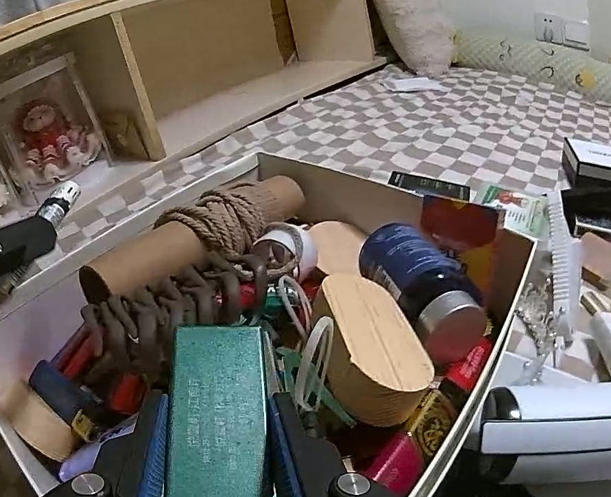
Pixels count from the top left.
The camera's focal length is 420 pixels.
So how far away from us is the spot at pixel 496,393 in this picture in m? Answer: 0.241
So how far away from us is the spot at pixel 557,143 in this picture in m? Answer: 0.668
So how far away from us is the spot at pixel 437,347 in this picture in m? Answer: 0.215
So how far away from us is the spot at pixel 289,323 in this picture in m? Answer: 0.243
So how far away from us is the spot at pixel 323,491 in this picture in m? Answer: 0.074
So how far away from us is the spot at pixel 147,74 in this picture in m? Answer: 0.813
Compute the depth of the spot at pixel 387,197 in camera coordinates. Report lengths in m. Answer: 0.333
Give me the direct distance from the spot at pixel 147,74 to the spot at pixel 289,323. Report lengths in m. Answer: 0.777
